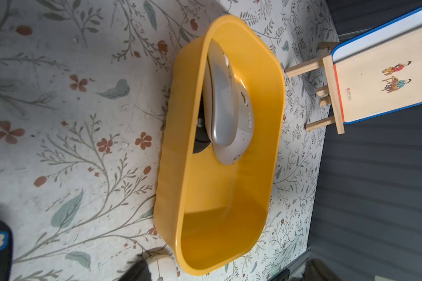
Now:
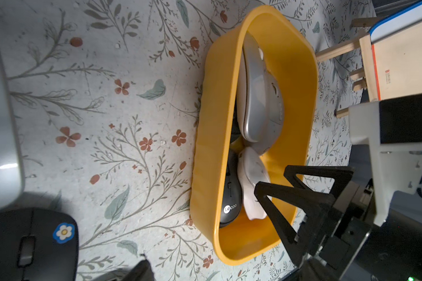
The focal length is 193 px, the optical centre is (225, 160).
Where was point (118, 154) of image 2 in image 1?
[70, 154]
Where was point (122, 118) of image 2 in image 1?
[78, 116]
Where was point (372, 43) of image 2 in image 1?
[334, 63]
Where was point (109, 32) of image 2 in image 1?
[66, 25]
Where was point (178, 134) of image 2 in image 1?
[143, 137]
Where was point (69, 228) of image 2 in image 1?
[1, 236]
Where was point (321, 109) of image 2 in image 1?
[292, 122]
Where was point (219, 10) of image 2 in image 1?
[189, 18]
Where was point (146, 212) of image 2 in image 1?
[102, 220]
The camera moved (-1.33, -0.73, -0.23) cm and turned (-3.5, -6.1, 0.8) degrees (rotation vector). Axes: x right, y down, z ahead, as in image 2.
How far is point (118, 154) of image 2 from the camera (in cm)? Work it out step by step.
Match in image 1: (70, 154)
Lens distortion: small
With the camera's turn undone = (70, 154) rotated by (3.5, 6.1, -0.8) degrees = (101, 145)
Shift in x = 101 - 118 = -17 px
Pixels from centre = 101 - 225 = -124 px
Depth = (focal length * move right - pixels from centre * move ahead) / shift = (193 * (-1.33) - (-124) * (-0.23)) / (-17) = (-256.69 - 28.52) / (-17) = -285.21 / (-17) = 16.8 cm
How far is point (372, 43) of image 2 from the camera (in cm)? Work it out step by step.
Match in image 1: (334, 63)
Lens distortion: small, but non-square pixels can throw off triangulation
Depth: about 32.7 cm
